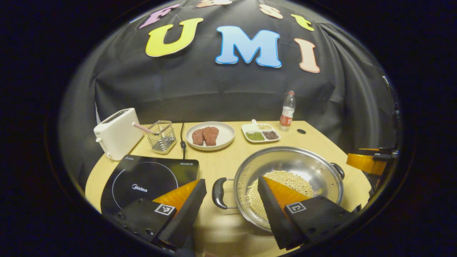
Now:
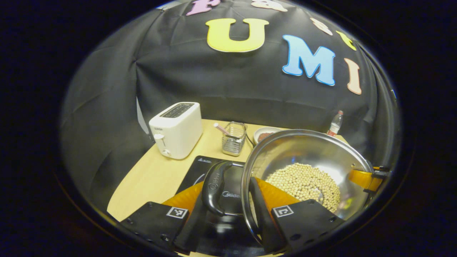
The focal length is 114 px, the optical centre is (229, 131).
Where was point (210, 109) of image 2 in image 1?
[152, 112]
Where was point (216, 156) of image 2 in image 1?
[147, 155]
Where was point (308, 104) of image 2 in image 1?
[252, 92]
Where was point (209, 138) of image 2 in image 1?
[147, 141]
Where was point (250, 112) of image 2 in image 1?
[187, 110]
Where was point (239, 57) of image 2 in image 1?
[173, 58]
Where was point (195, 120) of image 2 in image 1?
[130, 124]
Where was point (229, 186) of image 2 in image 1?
[139, 182]
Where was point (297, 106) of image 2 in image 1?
[238, 96]
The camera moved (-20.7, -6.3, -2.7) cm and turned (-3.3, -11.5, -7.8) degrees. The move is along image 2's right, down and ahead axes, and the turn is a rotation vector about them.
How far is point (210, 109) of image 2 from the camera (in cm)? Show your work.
In image 1: (152, 112)
Lens distortion: too large to triangulate
Depth ≈ 66.7 cm
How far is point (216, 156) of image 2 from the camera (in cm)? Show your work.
In image 1: (147, 155)
Lens distortion: too large to triangulate
Depth ≈ 45.1 cm
